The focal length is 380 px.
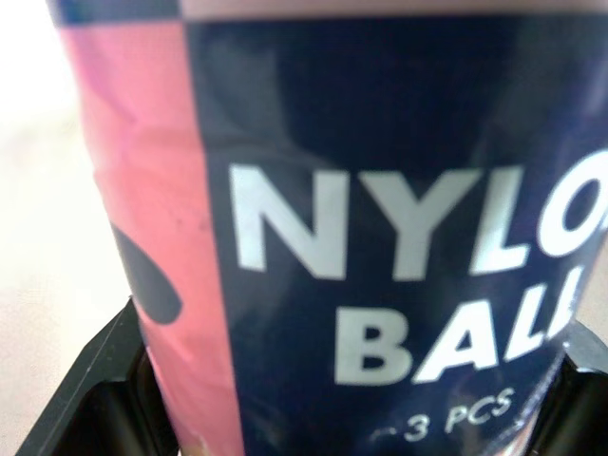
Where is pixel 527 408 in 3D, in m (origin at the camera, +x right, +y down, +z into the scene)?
(0.035, 0.028, 0.058)

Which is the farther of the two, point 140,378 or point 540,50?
point 140,378

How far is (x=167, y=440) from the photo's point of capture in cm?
6.5

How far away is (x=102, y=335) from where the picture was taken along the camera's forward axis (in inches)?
2.59

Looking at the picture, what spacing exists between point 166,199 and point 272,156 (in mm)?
16

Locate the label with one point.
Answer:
(380,238)

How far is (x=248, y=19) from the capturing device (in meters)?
0.036

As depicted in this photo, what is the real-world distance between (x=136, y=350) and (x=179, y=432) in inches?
0.62

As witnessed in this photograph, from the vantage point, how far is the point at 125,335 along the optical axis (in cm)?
6.5

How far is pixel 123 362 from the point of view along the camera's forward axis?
60 millimetres

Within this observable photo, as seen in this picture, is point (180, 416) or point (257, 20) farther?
point (180, 416)

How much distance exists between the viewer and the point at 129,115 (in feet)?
0.149

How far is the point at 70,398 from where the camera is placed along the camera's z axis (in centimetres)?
5.6

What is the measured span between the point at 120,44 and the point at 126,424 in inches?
2.21

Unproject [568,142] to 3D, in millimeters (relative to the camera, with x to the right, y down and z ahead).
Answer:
(31, -10, 44)

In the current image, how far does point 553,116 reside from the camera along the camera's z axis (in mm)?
42
